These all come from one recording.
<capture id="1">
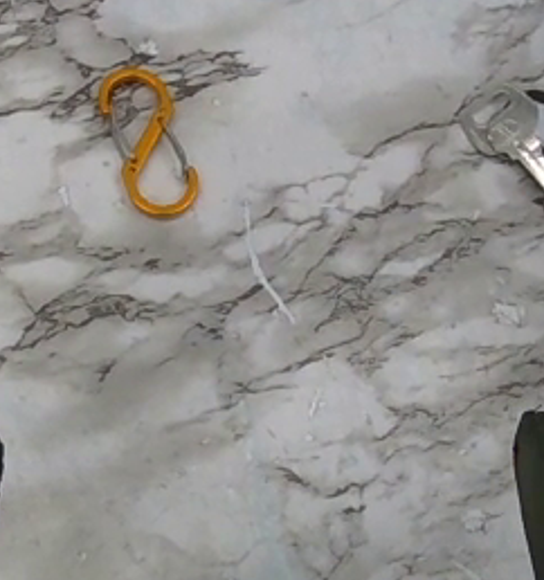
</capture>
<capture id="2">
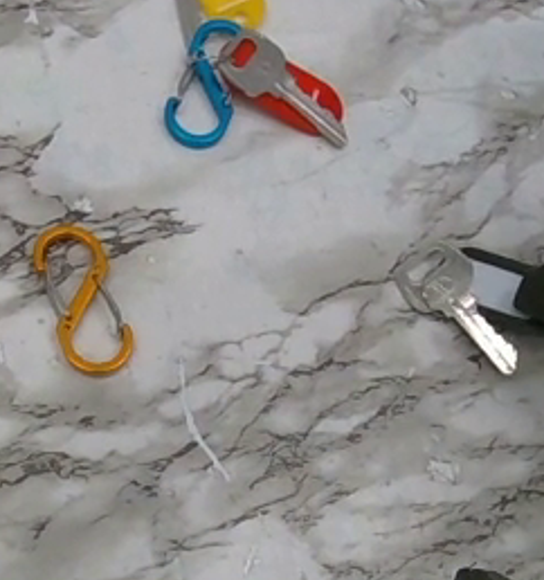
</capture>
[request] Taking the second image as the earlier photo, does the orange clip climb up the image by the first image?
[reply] Yes
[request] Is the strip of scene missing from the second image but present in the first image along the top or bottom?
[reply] Bottom
